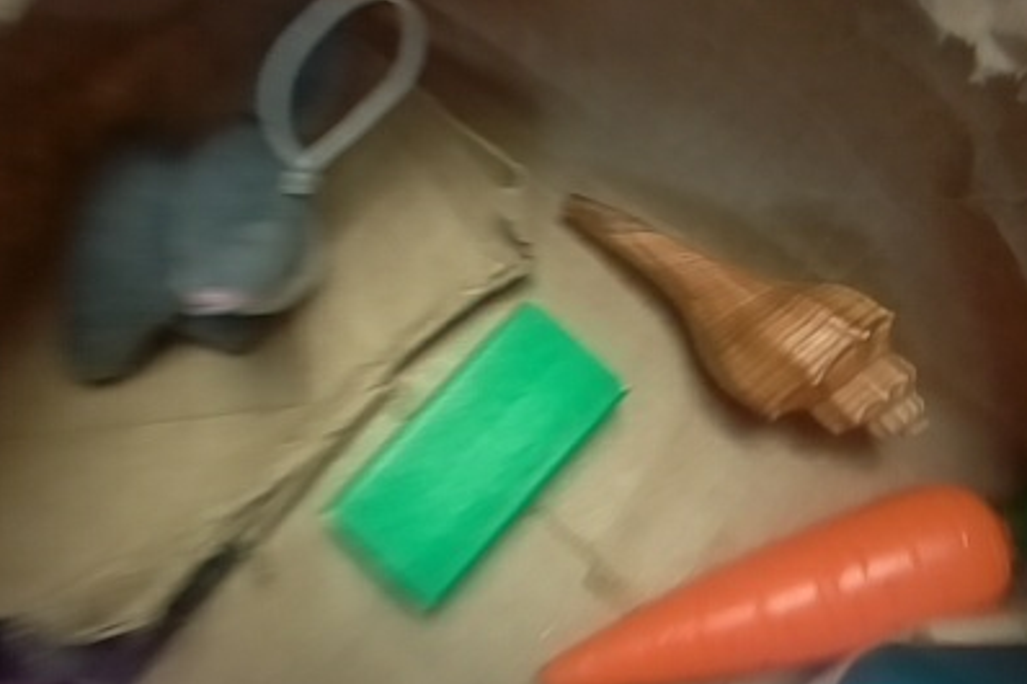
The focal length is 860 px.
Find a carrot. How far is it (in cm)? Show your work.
Pixel: (783, 592)
Edges: (538, 681), (1010, 530)
Size in pixels = sqrt((1010 - 538)^2 + (681 - 530)^2) = 496 px
Physical size: about 9.9 cm
Distance from the camera = focal length * physical size / size in pixels = 860 * 9.9 / 496 = 17.2 cm
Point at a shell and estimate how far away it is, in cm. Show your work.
Pixel: (757, 321)
Edges: (718, 391), (758, 274)
Size in pixels = sqrt((758 - 718)^2 + (391 - 274)^2) = 124 px
Physical size: about 2.5 cm
Distance from the camera = focal length * physical size / size in pixels = 860 * 2.5 / 124 = 17.3 cm
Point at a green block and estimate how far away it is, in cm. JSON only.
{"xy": [476, 447], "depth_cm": 17.4}
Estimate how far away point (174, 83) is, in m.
0.196
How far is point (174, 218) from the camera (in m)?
0.158
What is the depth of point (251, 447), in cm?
18.8
